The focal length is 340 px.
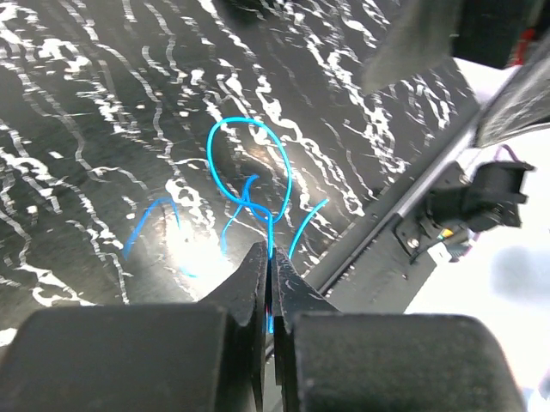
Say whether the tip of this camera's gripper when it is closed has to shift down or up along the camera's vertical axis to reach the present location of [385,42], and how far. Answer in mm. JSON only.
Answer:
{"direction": "up", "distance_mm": 109}

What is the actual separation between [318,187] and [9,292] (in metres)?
0.366

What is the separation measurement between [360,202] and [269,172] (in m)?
0.152

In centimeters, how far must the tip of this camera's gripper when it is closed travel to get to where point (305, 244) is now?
30.9

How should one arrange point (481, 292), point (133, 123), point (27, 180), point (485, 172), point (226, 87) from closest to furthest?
point (27, 180) → point (133, 123) → point (226, 87) → point (485, 172) → point (481, 292)

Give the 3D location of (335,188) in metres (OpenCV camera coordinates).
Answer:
(0.086, -0.030, 0.484)

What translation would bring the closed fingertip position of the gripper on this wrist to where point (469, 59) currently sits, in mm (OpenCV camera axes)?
(120, -110, 52)

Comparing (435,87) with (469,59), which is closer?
(469,59)

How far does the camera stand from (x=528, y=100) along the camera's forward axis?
0.134m

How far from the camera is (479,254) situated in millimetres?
604

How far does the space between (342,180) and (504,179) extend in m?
0.211

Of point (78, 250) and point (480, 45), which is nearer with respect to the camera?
point (480, 45)

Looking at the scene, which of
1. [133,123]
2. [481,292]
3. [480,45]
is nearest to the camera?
[480,45]

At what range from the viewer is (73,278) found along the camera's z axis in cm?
33.6

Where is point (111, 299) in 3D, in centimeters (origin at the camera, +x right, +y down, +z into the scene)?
(-17.3, 9.4, 34.8)

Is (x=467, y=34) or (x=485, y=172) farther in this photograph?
(x=485, y=172)

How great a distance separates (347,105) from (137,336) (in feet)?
1.706

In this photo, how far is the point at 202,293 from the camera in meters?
0.087

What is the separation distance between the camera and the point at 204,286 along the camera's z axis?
39.1cm

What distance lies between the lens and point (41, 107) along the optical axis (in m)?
0.339

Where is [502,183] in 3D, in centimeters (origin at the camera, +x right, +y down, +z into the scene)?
(29.7, -3.4, 43.5)

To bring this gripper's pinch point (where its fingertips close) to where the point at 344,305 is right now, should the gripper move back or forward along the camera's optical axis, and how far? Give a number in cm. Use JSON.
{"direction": "back", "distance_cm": 6.9}

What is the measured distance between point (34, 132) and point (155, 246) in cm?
16.6

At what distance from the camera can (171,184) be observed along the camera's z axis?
1.267 ft

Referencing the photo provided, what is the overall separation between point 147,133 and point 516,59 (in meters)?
0.342

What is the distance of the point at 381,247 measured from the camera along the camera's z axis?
0.505 metres

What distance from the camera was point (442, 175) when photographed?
1.872 feet
